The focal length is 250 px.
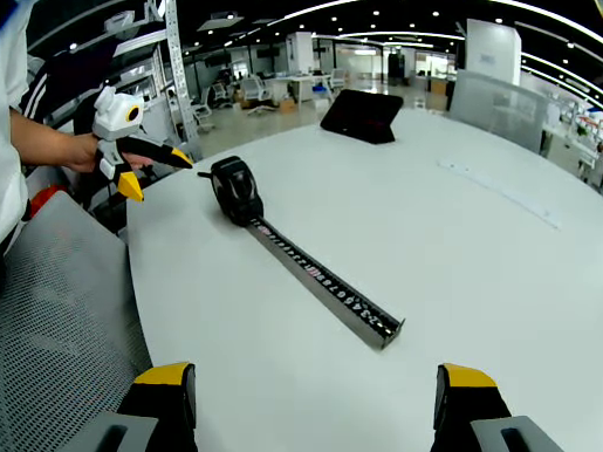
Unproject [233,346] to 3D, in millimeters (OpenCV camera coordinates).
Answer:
(-62, 105, 196)

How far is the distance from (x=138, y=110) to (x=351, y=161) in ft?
1.30

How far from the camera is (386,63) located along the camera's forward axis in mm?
4857

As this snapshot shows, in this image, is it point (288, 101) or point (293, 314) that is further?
point (288, 101)

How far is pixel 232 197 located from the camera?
1.032ft

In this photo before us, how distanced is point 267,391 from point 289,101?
14.906ft

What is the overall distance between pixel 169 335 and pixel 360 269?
211 millimetres

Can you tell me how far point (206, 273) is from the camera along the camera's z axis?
271mm

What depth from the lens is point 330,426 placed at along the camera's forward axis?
135 mm

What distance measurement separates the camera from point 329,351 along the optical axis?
0.19m

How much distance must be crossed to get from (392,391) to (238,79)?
608.6 centimetres

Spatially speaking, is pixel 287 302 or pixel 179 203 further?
pixel 179 203

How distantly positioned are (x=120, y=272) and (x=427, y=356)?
39.9cm

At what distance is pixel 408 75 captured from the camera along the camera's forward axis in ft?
15.92

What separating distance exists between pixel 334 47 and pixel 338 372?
6.37 m

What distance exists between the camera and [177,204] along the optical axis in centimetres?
41.5

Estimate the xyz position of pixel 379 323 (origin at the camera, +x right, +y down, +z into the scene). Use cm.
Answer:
(6.4, 8.0, 18.6)

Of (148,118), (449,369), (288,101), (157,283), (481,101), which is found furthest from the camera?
(288,101)

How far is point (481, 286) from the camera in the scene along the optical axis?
213mm

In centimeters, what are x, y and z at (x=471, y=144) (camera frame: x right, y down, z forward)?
(47.4, -24.2, 55.6)

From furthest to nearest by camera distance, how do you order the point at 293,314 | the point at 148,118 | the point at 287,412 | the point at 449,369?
the point at 148,118 > the point at 293,314 > the point at 287,412 > the point at 449,369

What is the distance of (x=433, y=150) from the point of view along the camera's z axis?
1.666ft
